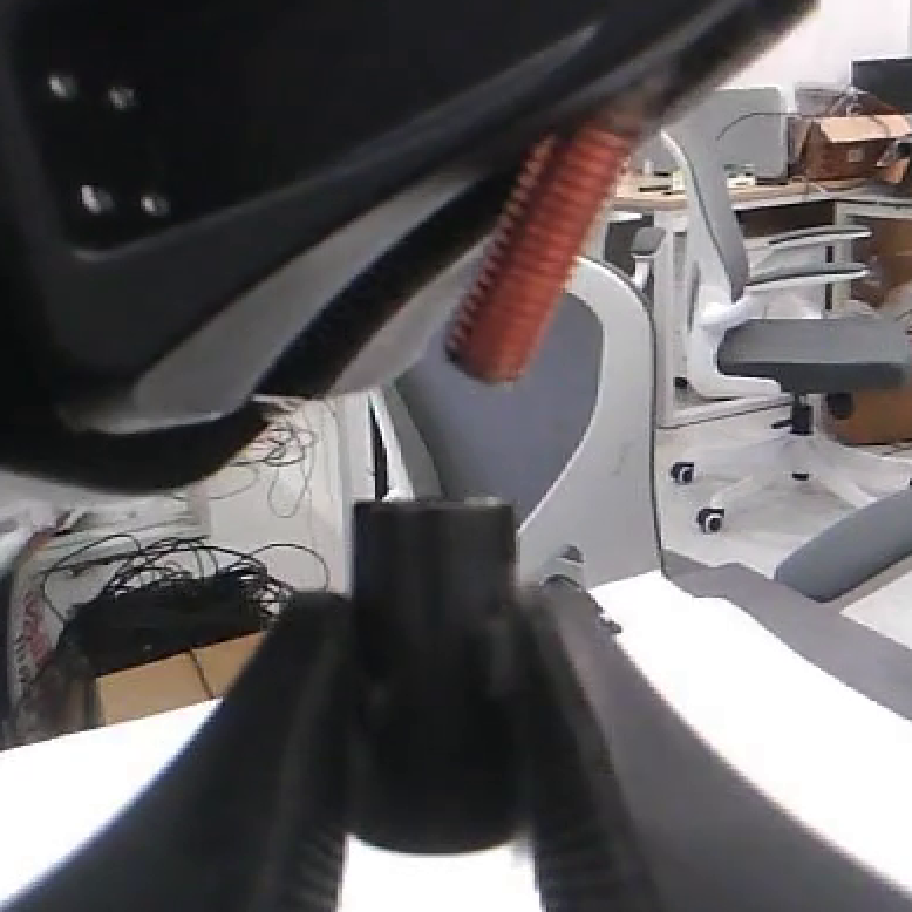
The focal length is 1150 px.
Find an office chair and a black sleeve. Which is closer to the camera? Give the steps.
Office chair: pixel (779, 348), depth ≈ 279.3 cm
Black sleeve: pixel (432, 664), depth ≈ 10.7 cm
Compare the depths: 10.7 < 279.3
Closer: black sleeve
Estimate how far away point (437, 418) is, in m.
1.309
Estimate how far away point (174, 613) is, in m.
2.030
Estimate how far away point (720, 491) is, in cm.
294.8
